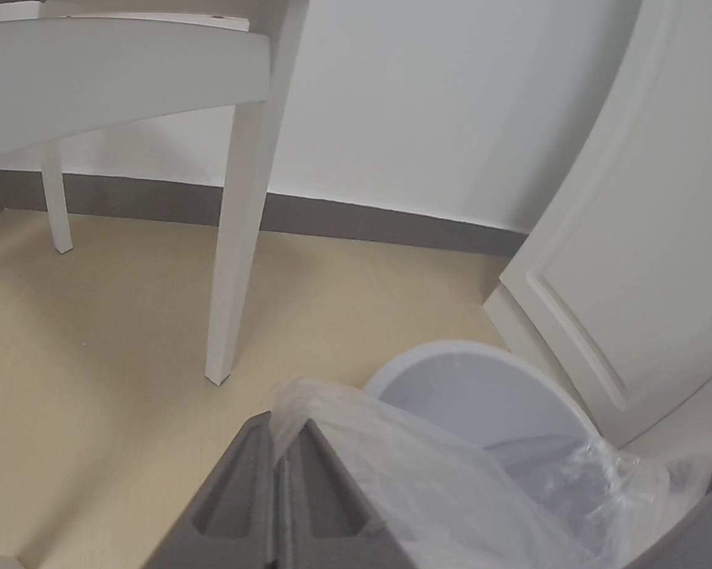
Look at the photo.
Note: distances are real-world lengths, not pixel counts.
The spot at pixel (88,185) and the spot at pixel (492,353): distance? Tell me briefly.
=> It comes to 67.5 centimeters.
Answer this for the image: the spot at pixel (88,185) closer to the camera than the spot at pixel (500,335)?
=> Yes
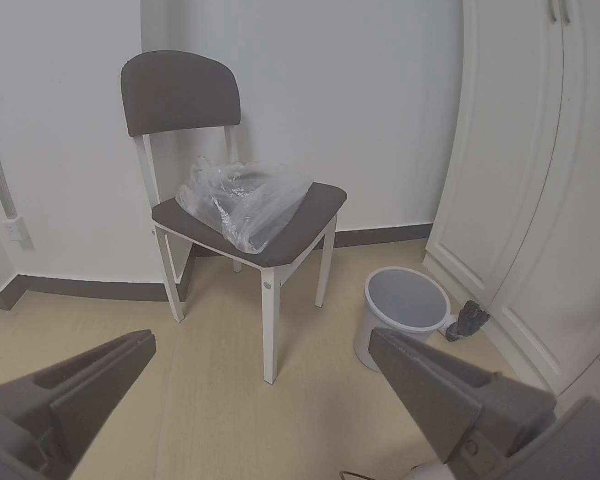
The spot at pixel (452,336) and the spot at pixel (128,110): distance? Tell me briefly.
=> It comes to 111.6 centimeters.
Answer this for the image: the spot at pixel (274,95) closer to the camera than the spot at pixel (169,62)?
=> No
